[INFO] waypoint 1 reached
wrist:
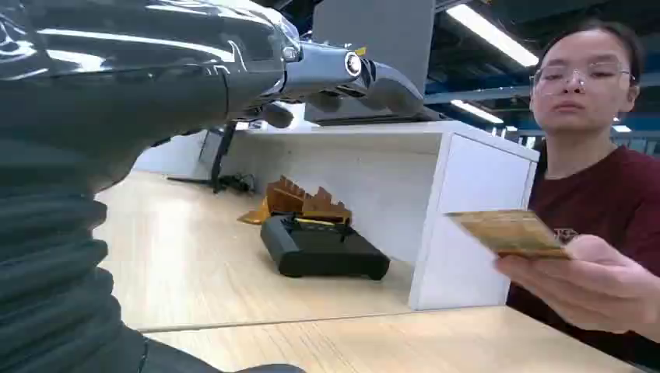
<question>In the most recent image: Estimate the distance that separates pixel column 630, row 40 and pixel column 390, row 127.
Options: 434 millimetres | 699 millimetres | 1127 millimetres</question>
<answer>434 millimetres</answer>
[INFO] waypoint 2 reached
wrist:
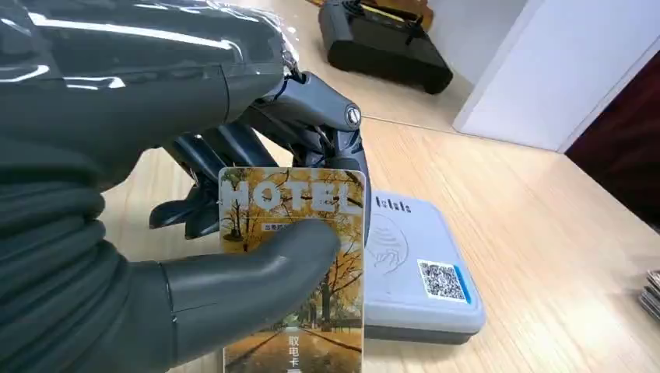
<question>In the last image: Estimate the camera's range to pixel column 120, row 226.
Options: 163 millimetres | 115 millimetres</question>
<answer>163 millimetres</answer>
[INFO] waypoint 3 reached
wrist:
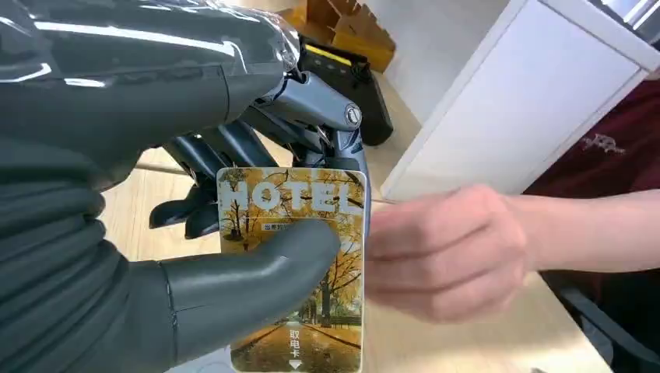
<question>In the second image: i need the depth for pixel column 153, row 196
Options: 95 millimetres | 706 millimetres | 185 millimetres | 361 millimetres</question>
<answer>185 millimetres</answer>
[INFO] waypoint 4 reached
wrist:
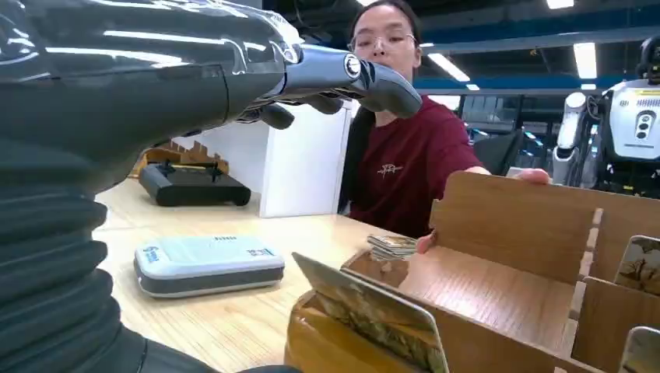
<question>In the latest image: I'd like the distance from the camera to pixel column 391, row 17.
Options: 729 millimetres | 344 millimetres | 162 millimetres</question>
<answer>729 millimetres</answer>
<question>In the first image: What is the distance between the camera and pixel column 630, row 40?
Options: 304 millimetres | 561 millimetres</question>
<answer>561 millimetres</answer>
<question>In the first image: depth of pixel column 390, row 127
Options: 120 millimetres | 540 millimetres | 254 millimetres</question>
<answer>540 millimetres</answer>
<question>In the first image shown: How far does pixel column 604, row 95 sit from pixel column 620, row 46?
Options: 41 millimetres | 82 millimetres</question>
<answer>82 millimetres</answer>
